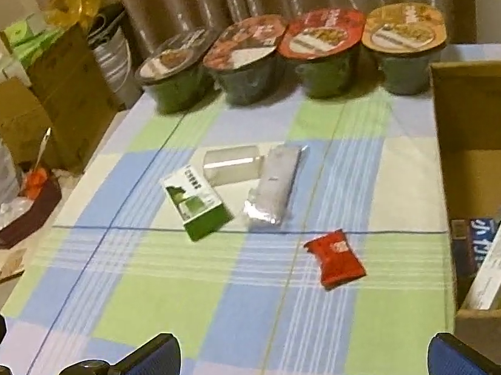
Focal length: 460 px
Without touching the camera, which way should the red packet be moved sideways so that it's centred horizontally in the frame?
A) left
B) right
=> A
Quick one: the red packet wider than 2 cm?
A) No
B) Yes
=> B
